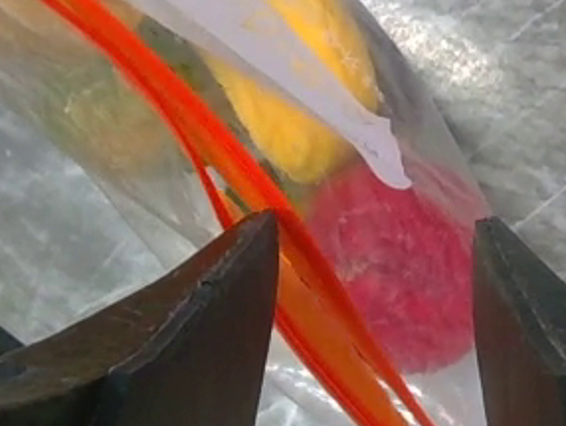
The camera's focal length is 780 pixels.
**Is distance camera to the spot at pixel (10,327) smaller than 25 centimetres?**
no

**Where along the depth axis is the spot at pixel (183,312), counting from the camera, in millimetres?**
100

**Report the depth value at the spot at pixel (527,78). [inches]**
14.2

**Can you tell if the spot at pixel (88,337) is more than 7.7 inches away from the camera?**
no

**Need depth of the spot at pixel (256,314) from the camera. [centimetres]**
13.4

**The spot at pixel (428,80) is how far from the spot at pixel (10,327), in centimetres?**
26.3

